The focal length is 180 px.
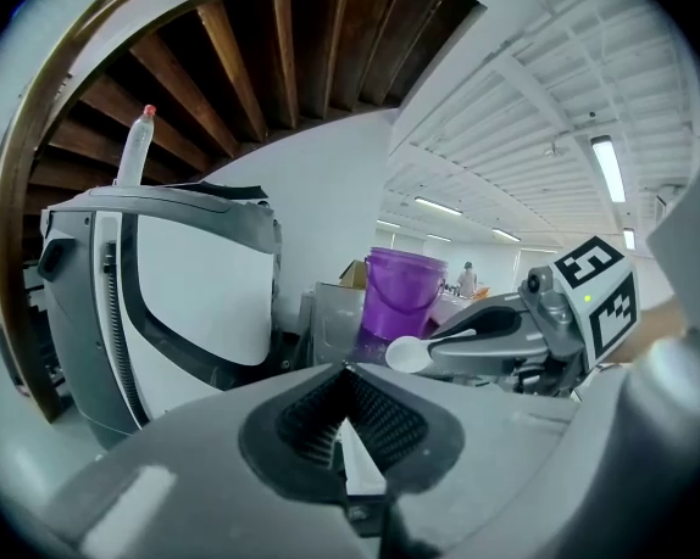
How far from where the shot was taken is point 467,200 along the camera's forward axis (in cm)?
323.5

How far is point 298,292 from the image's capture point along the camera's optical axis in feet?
5.143

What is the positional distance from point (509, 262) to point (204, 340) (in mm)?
6527

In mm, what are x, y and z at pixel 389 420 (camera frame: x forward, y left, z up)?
(67, -17, -60)

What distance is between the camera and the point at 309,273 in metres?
1.552

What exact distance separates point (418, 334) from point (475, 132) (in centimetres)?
240.4

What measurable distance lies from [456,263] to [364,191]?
491.5cm

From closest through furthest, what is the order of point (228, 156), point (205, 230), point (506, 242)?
1. point (205, 230)
2. point (228, 156)
3. point (506, 242)

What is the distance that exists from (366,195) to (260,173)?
0.915m

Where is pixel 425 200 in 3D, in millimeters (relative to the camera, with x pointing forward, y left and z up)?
(3676, -1645, 1718)

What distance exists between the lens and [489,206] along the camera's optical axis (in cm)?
317.3

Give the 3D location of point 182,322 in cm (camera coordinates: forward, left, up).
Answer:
(27.3, 32.0, -8.5)

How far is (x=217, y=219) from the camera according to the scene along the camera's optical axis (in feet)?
0.956

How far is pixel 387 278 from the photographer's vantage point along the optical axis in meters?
0.324

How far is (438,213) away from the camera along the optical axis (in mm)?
4103

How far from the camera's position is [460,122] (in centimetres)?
140.4

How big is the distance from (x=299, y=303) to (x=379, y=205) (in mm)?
1148

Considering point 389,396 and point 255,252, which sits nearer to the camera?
point 389,396

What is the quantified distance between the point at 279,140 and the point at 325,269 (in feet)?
3.842

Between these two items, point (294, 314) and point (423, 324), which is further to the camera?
point (294, 314)

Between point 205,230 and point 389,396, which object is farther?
point 205,230

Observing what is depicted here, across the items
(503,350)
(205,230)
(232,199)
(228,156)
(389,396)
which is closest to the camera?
(389,396)

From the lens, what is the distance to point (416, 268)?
11.90 inches
